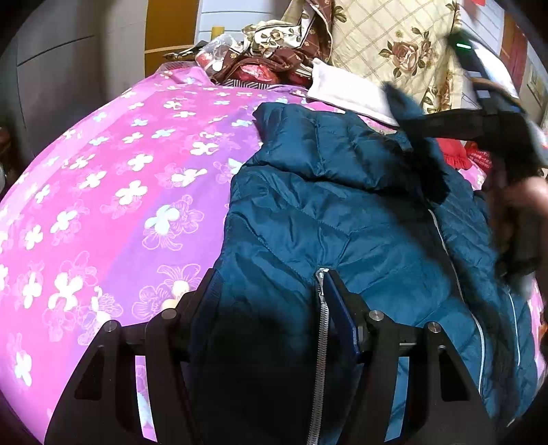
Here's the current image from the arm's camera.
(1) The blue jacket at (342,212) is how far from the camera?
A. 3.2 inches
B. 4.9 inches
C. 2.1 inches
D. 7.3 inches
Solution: D
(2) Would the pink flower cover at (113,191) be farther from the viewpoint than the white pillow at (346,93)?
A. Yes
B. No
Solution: B
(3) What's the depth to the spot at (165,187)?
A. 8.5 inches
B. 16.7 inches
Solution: A
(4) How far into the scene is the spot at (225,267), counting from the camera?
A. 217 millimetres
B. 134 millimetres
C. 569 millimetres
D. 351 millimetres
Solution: B
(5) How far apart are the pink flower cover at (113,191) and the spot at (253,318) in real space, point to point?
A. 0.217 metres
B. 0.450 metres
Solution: A
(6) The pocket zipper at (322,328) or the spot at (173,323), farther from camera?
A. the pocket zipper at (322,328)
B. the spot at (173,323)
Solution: A
